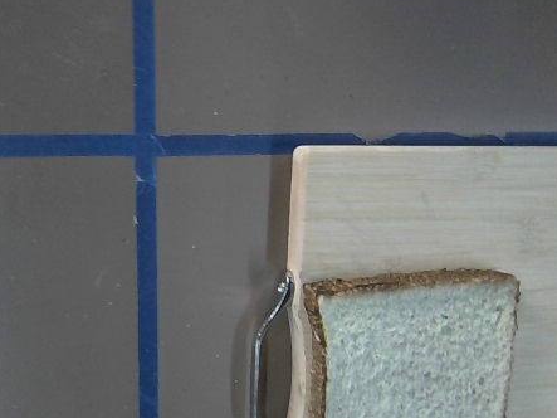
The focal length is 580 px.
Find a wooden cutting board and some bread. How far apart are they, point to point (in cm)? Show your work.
Wooden cutting board: pixel (372, 209), depth: about 28.3 cm
Bread: pixel (411, 348), depth: about 28.8 cm
Difference in the image plane: about 7.2 cm
Depth difference = 28.8 - 28.3 = 0.5 cm
Total distance = sqrt(difference in the image plane^2 + depth difference^2) = sqrt(7.2^2 + 0.5^2) = 7.2 cm
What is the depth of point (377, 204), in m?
0.283
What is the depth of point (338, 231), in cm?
28.1
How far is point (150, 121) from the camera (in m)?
0.271
